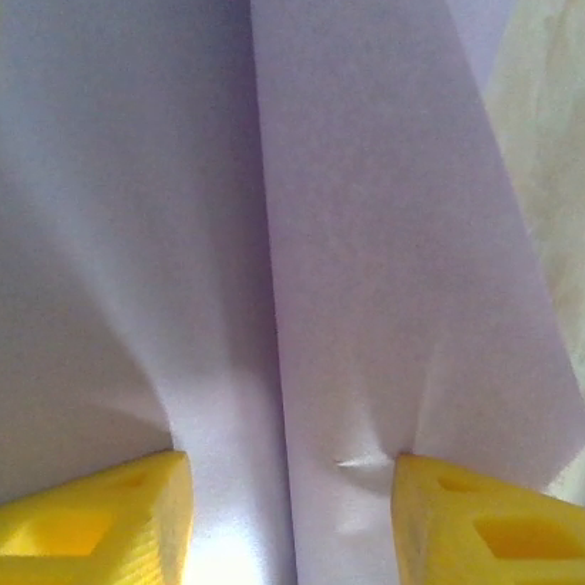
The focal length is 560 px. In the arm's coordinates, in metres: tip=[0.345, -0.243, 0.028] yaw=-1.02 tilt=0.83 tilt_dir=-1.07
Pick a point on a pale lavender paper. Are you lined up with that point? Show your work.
Pale lavender paper: at (382, 258)
Spot straight below the gripper: (242, 445)
Gap right in the image ≈ 0.020 m
Gap up in the image ≈ 0.035 m
Image right, in the arm's axes = (cos(yaw), sin(yaw)) = (cos(-1.02), sin(-1.02)) = (0.523, -0.852)
Image up, in the arm's axes = (-sin(yaw), cos(yaw)) = (0.852, 0.523)
Move = gap right × image right + gap up × image up = 0.020 × (0.523, -0.852) + 0.035 × (0.852, 0.523) = (0.040, 0.001) m
Goal = tip + move = (0.345, -0.243) + (0.040, 0.001) = (0.385, -0.242) m
Length of the move = √(0.040² + 0.001²) = 0.040 m
Lined up (within 0.02 m)? 0.040 ≥ 0.02, so no
